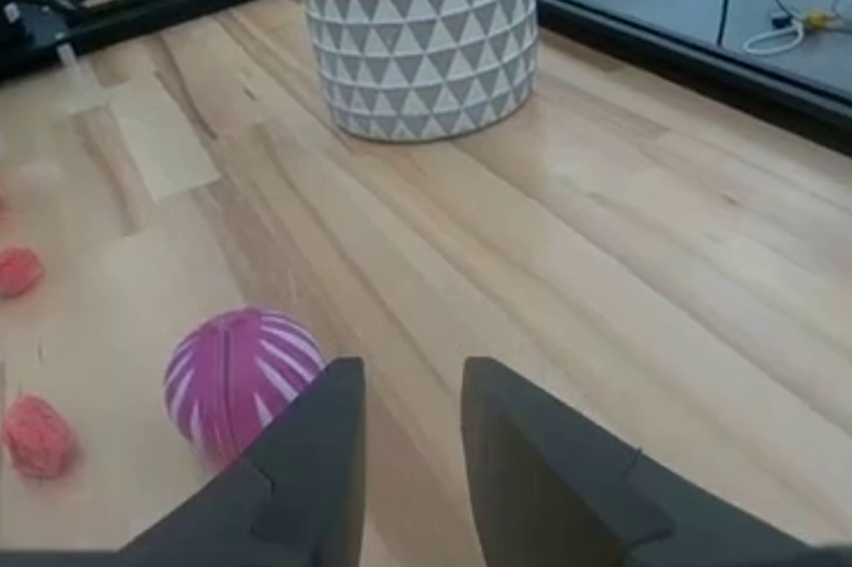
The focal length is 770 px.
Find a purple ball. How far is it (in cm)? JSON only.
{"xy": [244, 365], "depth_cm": 25.2}
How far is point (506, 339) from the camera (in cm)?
29.4
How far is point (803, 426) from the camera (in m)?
0.238
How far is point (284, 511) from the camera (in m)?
0.063
